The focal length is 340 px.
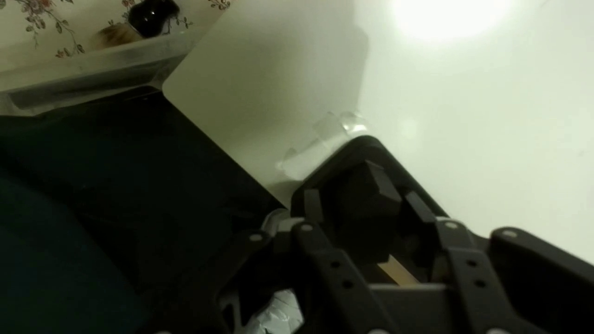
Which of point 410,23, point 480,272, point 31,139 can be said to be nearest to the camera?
point 480,272

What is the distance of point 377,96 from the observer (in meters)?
0.176

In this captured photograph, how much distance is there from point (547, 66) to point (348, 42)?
0.340 ft

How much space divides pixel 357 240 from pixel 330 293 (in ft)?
0.239

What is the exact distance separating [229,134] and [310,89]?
48 millimetres

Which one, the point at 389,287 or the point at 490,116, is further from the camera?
the point at 490,116

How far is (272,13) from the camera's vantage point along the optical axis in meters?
0.154

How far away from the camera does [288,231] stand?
0.132 meters

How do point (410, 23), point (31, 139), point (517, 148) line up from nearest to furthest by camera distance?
point (410, 23) → point (517, 148) → point (31, 139)

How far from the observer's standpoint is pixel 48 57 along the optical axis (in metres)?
0.410

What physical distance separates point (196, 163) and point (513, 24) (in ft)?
0.678

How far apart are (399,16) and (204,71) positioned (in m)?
0.096

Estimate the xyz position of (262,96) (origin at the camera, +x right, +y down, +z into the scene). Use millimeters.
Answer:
(-19, -36, 169)

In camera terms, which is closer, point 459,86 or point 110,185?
point 459,86

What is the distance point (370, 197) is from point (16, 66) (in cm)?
47.7

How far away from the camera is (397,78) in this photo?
0.568ft

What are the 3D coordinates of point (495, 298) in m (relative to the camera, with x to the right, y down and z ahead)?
(0.047, 0.031, 0.082)

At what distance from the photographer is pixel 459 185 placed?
0.196 meters

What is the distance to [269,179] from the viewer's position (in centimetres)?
18.8

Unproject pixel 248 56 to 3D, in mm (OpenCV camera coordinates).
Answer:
(-24, -53, 161)

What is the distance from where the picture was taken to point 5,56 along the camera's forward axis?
1.337ft

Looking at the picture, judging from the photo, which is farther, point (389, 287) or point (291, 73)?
point (291, 73)

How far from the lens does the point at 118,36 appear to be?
390mm
